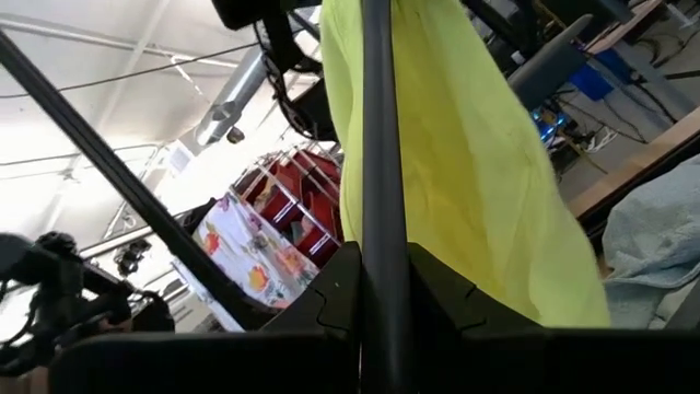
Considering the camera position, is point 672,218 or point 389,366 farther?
point 672,218

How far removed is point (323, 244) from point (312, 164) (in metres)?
0.760

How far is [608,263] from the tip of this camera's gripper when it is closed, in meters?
0.371

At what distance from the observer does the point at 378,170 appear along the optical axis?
9.3 centimetres

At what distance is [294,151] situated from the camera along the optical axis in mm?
2824

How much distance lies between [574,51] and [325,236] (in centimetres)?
189.6

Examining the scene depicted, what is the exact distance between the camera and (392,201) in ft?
0.293

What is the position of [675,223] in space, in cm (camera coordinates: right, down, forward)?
(28.5, 2.4, 30.3)

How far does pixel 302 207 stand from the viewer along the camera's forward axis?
7.884 ft

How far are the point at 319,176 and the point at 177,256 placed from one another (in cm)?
223.5

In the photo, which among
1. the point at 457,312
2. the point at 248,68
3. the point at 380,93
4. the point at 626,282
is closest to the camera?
the point at 457,312

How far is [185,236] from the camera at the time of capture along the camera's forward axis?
0.610m

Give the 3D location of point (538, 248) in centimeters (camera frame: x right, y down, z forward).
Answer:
(7.3, 2.0, 13.4)

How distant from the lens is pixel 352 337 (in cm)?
6.3

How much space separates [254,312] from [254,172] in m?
1.935

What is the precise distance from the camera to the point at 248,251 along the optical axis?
2.436 metres

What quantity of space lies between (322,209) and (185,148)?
2108 mm

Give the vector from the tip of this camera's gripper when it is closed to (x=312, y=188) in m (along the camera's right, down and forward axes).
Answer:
(-0.261, -0.074, 2.532)

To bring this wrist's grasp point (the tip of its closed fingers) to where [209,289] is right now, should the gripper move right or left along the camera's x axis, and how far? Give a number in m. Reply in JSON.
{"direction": "left", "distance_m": 0.244}

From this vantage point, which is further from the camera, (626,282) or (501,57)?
(501,57)

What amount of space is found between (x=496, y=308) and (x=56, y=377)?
6.5cm

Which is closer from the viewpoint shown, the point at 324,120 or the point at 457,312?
the point at 457,312

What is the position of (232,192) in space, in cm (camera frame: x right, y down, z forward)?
(-77.2, -2.9, 241.2)

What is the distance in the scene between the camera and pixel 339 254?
0.306 ft

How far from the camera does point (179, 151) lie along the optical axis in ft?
12.547

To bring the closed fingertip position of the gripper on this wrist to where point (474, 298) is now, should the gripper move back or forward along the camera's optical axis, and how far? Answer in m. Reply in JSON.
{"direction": "back", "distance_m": 0.040}

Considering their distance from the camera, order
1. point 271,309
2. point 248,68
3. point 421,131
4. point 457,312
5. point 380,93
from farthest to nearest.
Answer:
point 248,68, point 271,309, point 421,131, point 380,93, point 457,312
